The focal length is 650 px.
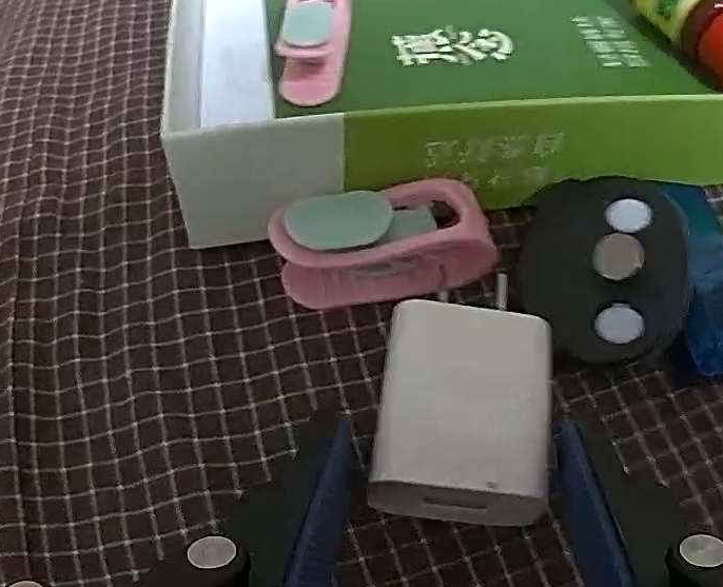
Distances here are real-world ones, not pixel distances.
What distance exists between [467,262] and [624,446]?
0.175 feet

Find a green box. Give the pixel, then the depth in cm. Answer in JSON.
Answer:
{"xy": [622, 151], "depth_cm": 14.9}

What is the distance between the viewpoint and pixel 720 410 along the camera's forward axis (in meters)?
0.131

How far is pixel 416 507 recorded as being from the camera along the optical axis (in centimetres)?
11.5

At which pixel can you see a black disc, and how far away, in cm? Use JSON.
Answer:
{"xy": [606, 272], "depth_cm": 13.2}

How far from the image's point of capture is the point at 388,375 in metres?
0.121

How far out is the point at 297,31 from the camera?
0.169 meters

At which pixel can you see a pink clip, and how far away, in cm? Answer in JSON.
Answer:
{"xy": [313, 56], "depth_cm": 16.7}

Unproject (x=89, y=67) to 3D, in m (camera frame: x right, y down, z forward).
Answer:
(-0.096, -0.076, 0.202)

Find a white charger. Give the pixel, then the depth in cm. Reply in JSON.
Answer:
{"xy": [464, 419], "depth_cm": 11.4}

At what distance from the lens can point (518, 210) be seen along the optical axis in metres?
0.162

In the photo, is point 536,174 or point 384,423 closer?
point 384,423

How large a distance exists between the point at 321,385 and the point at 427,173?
0.052 meters

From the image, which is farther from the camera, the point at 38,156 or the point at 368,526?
the point at 38,156

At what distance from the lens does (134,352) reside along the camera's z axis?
0.140 metres

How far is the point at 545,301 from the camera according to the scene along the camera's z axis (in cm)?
14.0

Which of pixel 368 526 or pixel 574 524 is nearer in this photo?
pixel 574 524

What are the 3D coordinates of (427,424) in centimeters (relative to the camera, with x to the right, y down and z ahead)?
(1.1, 2.3, 11.4)

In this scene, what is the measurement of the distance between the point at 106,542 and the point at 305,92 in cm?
13.1

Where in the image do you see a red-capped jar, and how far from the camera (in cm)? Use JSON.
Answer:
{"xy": [706, 19], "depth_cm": 17.7}

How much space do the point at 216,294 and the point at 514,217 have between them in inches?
3.01

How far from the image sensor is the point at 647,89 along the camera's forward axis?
19.1 centimetres
